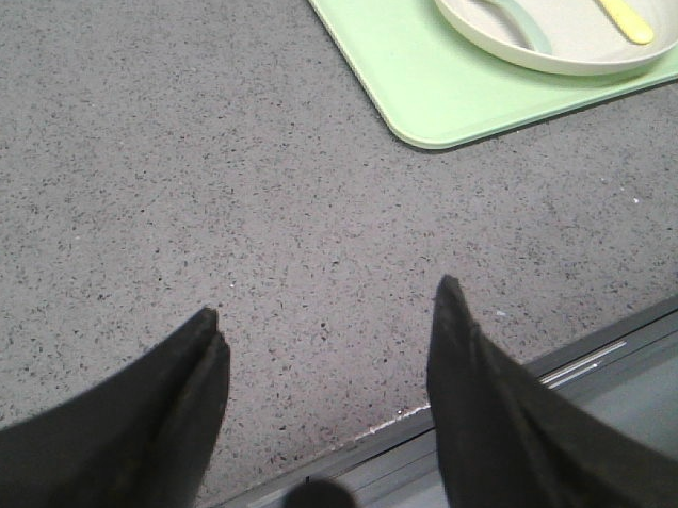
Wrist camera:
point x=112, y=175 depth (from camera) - 349 mm
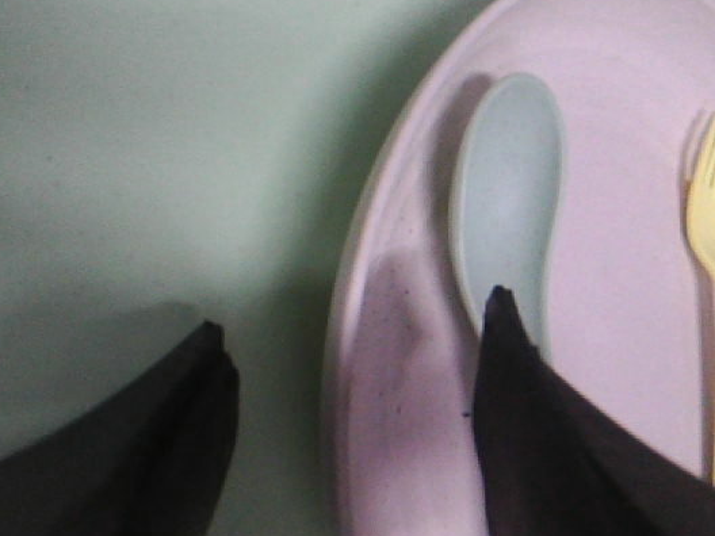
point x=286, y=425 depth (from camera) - 140 mm
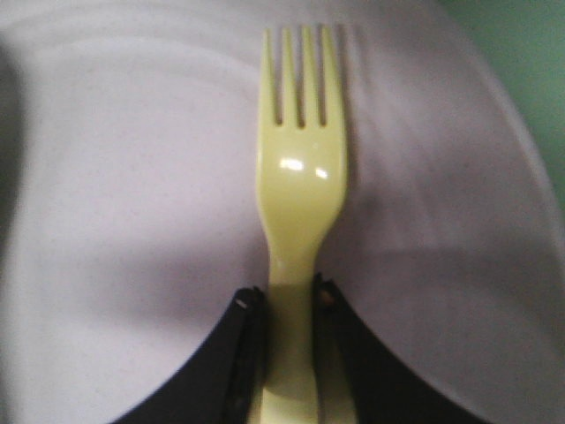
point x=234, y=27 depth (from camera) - 120 mm
